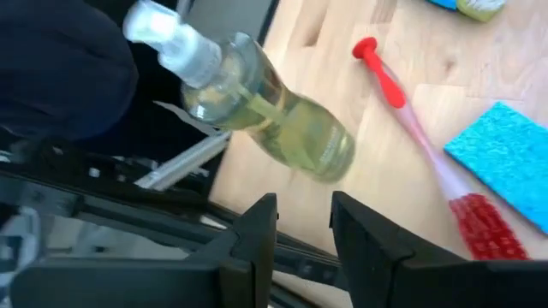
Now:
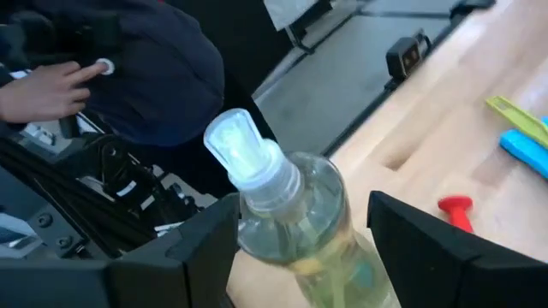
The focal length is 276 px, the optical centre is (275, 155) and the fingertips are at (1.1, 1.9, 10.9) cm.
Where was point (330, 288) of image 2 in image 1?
[288, 141]
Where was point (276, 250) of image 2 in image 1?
[222, 112]
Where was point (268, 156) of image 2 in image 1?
[184, 37]
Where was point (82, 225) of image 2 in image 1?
[71, 189]
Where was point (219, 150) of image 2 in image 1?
[145, 42]
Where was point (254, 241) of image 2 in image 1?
[206, 114]
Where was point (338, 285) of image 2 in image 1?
[294, 138]
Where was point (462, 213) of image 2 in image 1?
[372, 52]
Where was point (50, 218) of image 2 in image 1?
[39, 193]
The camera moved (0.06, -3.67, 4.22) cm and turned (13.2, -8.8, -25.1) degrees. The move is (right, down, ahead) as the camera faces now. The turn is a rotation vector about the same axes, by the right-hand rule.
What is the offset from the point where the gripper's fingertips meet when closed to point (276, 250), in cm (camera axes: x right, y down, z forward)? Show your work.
Same point in image 1: (222, 112)
Lens distortion: small
With the camera's turn undone = (222, 112) rotated by (-13.2, 8.8, 25.1) degrees = (273, 165)
Shift in y = 165 - 250 = -85 px
Pixels from centre = 165 - 155 = 10 px
Depth = (focal length × move down - pixels from centre × move ahead) / shift = (276 × (-3.67) - 10 × 4.22) / (-85) = (-1012.92 - 42.2) / (-85) = -1055.12 / (-85) = 12.4 cm
Right of the camera = (x - centre x) × depth / focal length = (276 - 275) × 12.4 / 276 = 0.0 cm
Down from the camera = (y - centre y) × depth / focal length = (250 - 155) × 12.4 / 276 = 4.3 cm
Offset = (right, down, depth) - fingertips = (0.0, 4.3, 12.4) - (1.1, 1.9, 10.9) = (-1.1, 2.4, 1.5) cm
Between the fingers? no
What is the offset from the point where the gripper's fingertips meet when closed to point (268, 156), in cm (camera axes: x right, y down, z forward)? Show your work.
Same point in image 1: (184, 37)
Lens distortion: small
With the camera's turn undone = (184, 37) rotated by (-13.2, 8.8, 25.1) degrees = (272, 91)
Shift in y = 91 - 156 = -65 px
Pixels from centre = 91 - 155 = -64 px
Depth = (focal length × move down - pixels from centre × move ahead) / shift = (276 × (-3.67) - (-64) × 4.22) / (-65) = (-1012.92 - (-270.08)) / (-65) = -742.84 / (-65) = 11.4 cm
Right of the camera = (x - centre x) × depth / focal length = (268 - 275) × 11.4 / 276 = -0.3 cm
Down from the camera = (y - centre y) × depth / focal length = (156 - 155) × 11.4 / 276 = 0.0 cm
Offset = (right, down, depth) - fingertips = (-0.3, 0.0, 11.4) - (1.1, 1.9, 10.9) = (-1.4, -1.9, 0.5) cm
Between the fingers? maybe
